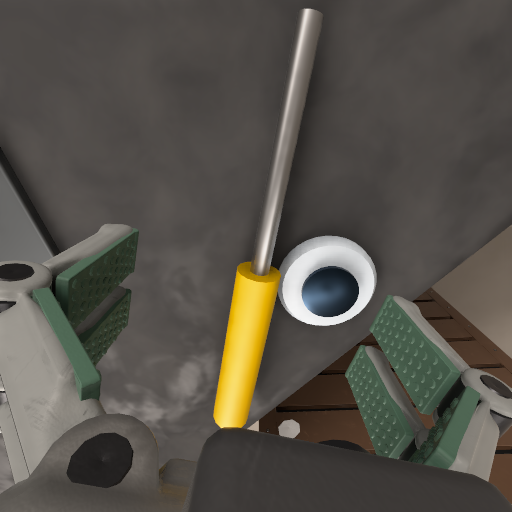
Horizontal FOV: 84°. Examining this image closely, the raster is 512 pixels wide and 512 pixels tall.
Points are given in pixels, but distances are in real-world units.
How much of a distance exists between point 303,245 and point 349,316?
0.199 ft

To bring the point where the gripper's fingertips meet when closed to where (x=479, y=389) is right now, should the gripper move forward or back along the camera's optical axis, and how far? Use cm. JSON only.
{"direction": "back", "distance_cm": 5.1}

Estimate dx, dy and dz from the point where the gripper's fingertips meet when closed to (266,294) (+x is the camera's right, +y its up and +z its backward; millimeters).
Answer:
(7, 2, -36)

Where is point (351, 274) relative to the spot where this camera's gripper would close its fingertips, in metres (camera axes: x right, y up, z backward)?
(0.060, 0.014, -0.041)

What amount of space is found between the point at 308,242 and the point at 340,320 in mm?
61

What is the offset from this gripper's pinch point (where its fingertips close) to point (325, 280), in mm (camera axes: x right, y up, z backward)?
(44, 10, -40)

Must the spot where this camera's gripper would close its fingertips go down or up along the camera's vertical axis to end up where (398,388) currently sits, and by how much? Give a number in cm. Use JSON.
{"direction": "down", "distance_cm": 3.0}

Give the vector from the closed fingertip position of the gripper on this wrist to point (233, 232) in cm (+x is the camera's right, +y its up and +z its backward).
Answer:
(-1.3, 4.0, -4.9)

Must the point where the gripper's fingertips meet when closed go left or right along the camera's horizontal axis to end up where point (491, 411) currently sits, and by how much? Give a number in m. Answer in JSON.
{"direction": "right", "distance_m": 0.068}

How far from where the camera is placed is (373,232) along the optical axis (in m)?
0.181

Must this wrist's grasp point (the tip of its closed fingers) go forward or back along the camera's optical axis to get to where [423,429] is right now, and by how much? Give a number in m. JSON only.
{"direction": "back", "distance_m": 0.031}

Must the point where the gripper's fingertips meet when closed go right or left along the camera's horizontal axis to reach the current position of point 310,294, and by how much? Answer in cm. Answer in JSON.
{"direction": "right", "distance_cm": 3.5}

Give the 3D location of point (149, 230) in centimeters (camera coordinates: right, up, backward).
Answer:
(-6.9, 1.6, -18.2)

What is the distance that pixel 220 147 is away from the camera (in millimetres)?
162

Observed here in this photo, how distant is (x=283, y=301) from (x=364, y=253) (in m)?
0.061

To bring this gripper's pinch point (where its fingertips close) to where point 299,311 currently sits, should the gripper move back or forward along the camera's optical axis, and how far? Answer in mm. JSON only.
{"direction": "forward", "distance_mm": 59}

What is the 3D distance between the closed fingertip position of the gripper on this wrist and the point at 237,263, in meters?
0.062

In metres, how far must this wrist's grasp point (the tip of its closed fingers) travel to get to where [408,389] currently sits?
0.069

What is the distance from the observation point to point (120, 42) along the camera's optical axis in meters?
0.143

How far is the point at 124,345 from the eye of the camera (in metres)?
0.220
